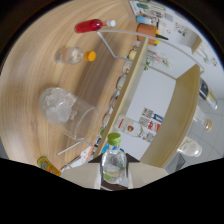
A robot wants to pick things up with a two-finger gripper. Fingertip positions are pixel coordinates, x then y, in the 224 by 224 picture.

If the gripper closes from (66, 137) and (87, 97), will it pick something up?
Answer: Yes

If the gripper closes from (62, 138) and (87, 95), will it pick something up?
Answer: Yes

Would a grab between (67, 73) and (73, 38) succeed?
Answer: Yes

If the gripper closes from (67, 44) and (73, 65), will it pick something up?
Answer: Yes

